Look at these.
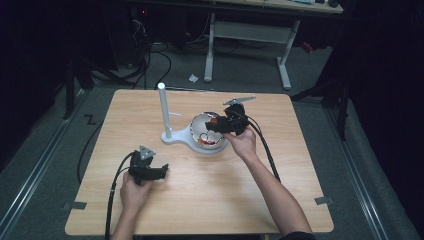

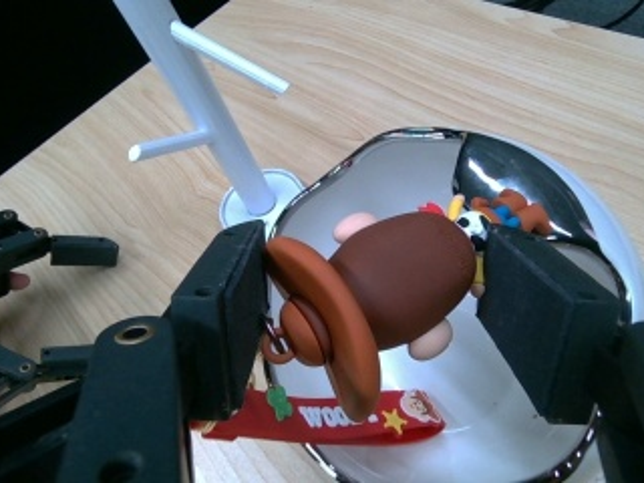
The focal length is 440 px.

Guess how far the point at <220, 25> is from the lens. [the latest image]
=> Approx. 45.6 cm
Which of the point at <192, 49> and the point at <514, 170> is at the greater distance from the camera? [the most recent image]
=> The point at <192, 49>
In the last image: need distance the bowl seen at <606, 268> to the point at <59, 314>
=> Approx. 32.4 cm
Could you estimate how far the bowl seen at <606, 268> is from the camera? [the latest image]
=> Approx. 11.0 cm
